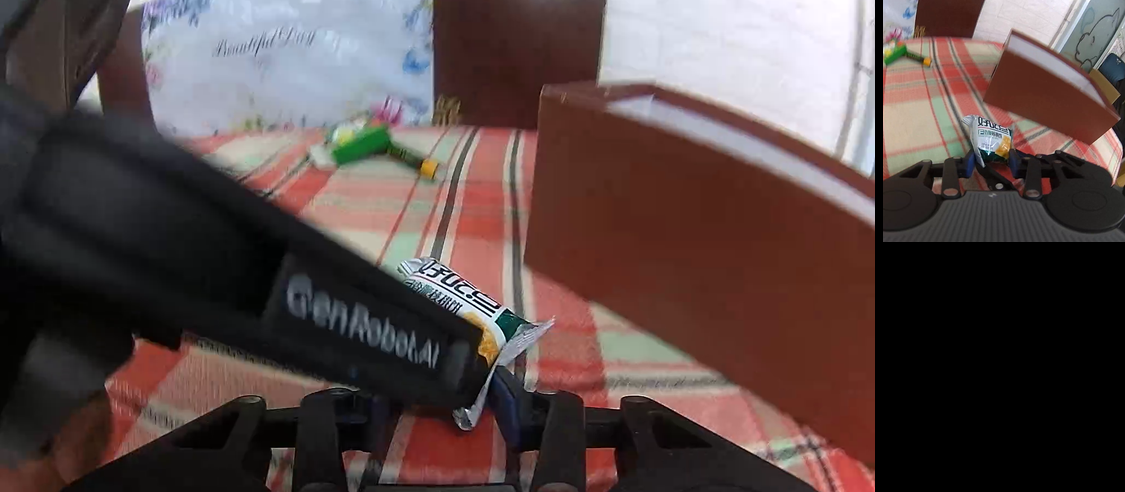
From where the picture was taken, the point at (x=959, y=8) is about 283 mm away.
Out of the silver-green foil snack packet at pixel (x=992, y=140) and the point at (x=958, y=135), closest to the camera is the silver-green foil snack packet at pixel (x=992, y=140).
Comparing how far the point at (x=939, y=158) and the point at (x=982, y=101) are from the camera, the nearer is the point at (x=939, y=158).
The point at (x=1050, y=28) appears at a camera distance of 541 mm.
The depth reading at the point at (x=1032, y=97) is 204 mm.
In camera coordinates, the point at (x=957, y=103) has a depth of 195 mm.
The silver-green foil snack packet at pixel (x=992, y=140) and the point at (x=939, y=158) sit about 62 mm from each other.
